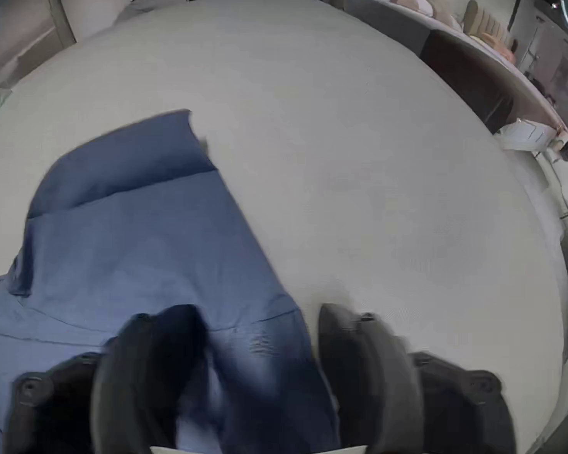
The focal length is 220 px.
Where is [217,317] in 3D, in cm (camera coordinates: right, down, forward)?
(-3.3, 4.7, 10.3)

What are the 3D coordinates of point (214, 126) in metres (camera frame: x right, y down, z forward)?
(-0.058, -0.084, 0.164)

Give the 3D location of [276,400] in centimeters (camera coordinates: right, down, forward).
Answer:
(-0.1, 8.2, 8.3)

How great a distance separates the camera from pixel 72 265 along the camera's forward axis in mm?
95

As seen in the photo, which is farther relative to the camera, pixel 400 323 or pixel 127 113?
pixel 127 113

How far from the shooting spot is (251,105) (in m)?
0.18

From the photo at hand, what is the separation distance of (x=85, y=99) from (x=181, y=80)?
0.540 feet

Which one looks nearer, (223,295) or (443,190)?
(223,295)

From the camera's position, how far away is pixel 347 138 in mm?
169

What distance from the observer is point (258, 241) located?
12.6 centimetres

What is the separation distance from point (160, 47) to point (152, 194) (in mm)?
341

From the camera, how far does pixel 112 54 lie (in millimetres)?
261

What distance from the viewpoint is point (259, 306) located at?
0.350 ft

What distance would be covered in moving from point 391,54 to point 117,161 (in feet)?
1.46

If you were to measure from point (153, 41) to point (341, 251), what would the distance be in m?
0.49

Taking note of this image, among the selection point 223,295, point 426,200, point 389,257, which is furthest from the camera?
point 426,200

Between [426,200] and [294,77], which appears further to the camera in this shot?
[294,77]

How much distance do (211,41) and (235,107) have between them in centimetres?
21.5

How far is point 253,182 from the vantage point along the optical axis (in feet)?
0.47

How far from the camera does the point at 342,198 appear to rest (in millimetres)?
144

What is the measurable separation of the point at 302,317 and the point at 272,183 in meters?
0.09

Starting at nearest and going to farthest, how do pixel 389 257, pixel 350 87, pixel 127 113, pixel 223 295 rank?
pixel 223 295
pixel 389 257
pixel 127 113
pixel 350 87

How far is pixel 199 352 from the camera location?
9.0 centimetres
